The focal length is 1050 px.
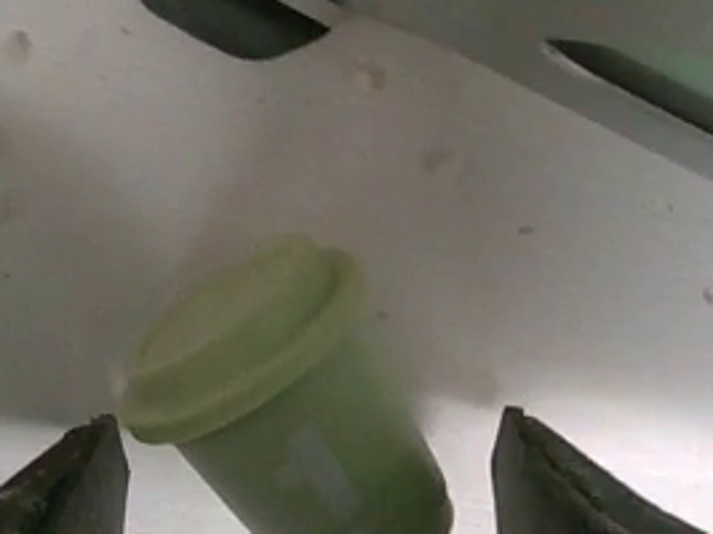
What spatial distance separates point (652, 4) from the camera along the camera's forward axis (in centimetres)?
7.0

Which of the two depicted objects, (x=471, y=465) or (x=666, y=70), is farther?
(x=471, y=465)

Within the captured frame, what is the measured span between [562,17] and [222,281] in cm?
6.9

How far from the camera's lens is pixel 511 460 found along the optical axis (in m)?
0.134

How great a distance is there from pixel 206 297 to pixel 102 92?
32 mm

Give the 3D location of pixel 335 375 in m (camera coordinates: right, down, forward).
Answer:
(-0.003, 0.013, 0.125)

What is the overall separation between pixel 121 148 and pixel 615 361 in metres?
0.075

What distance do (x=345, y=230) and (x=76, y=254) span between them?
0.038m

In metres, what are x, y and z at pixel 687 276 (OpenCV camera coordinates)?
(0.045, 0.001, 0.150)

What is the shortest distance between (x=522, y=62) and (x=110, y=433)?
0.071 metres

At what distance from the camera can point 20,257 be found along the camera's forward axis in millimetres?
142

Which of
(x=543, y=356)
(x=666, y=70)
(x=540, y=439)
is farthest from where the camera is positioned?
(x=543, y=356)

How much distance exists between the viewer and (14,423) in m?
0.145

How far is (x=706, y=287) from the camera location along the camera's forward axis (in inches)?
5.93

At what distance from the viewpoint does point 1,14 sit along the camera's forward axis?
138 mm

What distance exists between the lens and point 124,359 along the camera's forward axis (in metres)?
0.145

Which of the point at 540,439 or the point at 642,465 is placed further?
the point at 642,465

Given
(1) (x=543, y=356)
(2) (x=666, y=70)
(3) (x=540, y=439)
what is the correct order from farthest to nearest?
(1) (x=543, y=356)
(3) (x=540, y=439)
(2) (x=666, y=70)

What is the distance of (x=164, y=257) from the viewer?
144 mm

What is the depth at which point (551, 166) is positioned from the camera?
147mm

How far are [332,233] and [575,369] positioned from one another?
0.129ft

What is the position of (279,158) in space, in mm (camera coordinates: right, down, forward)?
(-11, -15, 143)
